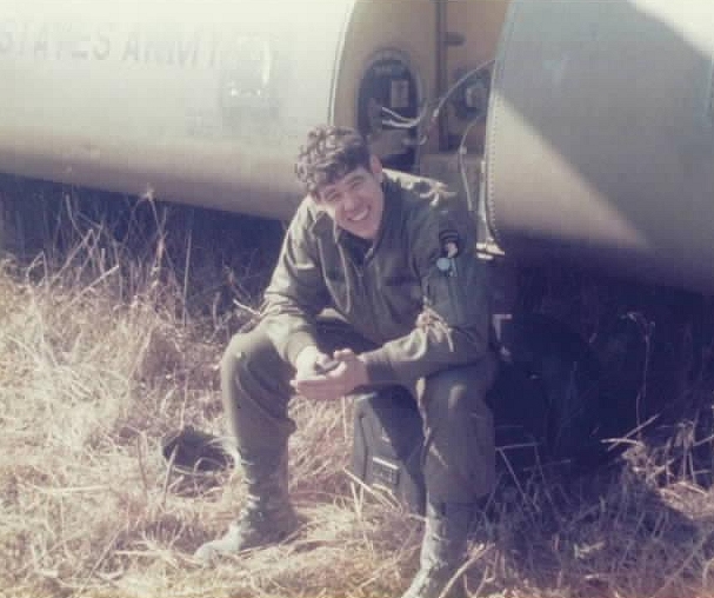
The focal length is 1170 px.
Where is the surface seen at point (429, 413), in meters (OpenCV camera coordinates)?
(0.18, 0.29, 2.92)

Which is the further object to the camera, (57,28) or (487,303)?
(57,28)

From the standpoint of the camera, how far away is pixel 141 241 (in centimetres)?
512

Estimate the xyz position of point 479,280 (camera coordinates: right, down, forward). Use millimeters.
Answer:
(312, -46, 2988)

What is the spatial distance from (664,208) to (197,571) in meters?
1.63

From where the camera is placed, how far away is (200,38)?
418 cm

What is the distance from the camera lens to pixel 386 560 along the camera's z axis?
3.15 metres

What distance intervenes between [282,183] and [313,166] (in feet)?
3.80

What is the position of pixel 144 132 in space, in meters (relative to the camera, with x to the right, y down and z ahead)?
(-0.79, -0.62, 4.35)

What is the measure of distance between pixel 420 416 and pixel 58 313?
71.9 inches

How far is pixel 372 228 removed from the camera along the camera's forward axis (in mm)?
3020

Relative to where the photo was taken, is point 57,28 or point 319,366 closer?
point 319,366

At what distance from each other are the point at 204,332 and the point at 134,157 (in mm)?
726

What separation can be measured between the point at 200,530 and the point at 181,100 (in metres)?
1.62

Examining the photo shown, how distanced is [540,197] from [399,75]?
913 mm

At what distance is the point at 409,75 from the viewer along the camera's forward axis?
13.8 ft

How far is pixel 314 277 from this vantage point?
3211 mm

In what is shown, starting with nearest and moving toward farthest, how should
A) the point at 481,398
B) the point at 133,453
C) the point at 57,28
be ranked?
the point at 481,398 < the point at 133,453 < the point at 57,28

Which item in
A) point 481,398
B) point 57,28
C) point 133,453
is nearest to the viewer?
point 481,398

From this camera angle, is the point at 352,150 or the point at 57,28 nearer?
the point at 352,150

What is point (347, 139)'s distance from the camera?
2.94 m

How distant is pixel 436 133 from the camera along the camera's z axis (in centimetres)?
432

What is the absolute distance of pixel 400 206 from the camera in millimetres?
3074
